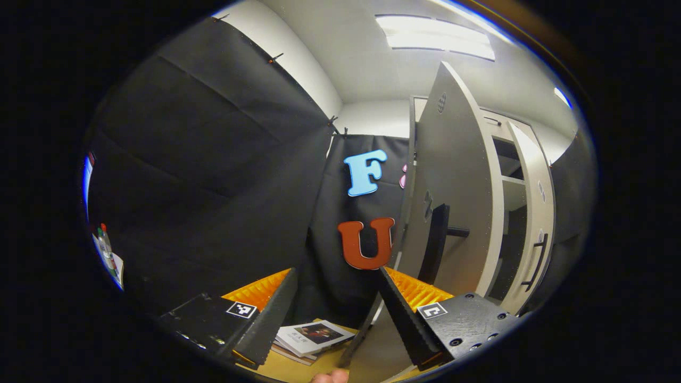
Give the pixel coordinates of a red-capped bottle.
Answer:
(106, 240)

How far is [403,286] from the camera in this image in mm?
110

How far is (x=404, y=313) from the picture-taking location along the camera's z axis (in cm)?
7.6

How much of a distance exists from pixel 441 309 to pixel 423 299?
0.02 meters

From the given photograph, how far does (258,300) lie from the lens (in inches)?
3.26

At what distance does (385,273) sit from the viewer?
5.38 inches

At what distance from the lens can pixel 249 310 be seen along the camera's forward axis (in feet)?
0.21

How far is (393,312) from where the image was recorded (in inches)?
3.65

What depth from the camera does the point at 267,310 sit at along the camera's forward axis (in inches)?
2.86

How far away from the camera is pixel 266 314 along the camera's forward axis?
0.07 m

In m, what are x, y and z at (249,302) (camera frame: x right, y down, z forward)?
(-0.061, 0.079, 0.076)

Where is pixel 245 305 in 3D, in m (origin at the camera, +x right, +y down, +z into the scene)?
(-0.057, 0.073, 0.067)
